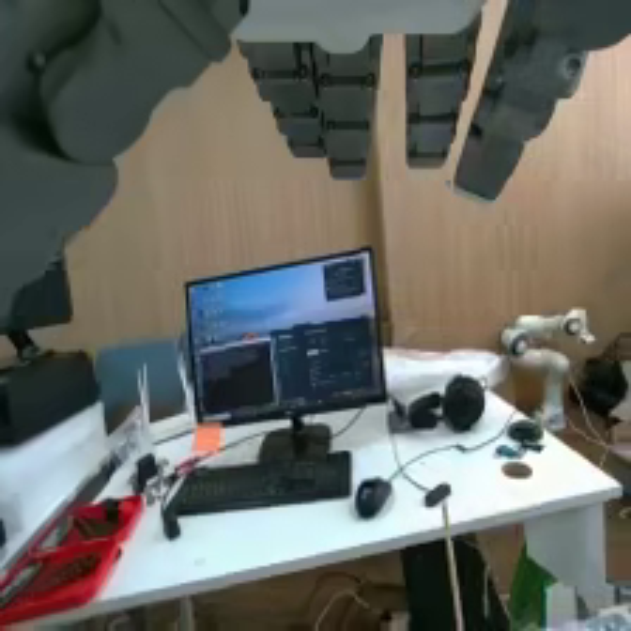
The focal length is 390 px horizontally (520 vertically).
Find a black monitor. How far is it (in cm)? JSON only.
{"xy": [294, 339], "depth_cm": 107.2}
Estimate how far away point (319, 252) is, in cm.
277.9
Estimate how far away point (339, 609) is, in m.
1.62
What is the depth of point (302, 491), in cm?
87.5
